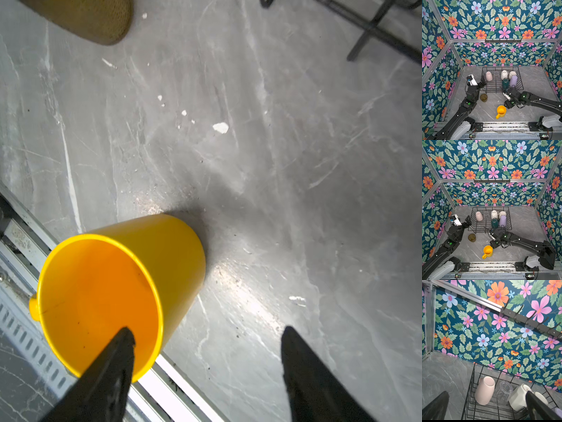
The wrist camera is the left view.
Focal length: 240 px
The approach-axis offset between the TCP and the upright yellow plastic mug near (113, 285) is 0.078 metres.
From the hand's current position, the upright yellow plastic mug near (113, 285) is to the left.
